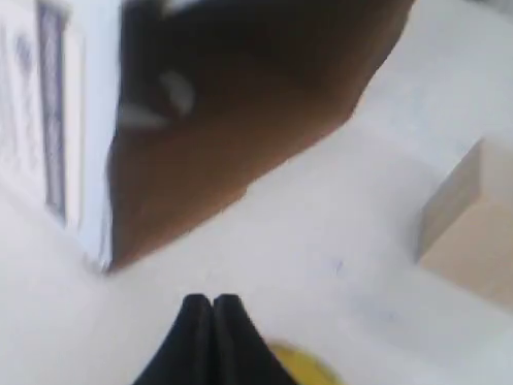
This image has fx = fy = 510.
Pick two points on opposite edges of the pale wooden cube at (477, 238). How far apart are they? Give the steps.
True size ≈ 7.7 cm
Endpoints: (477, 143), (477, 294)
Size in pixels = 294 - 143 = 151 px
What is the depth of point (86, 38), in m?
0.130
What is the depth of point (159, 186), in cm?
25.4
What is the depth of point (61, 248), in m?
0.222
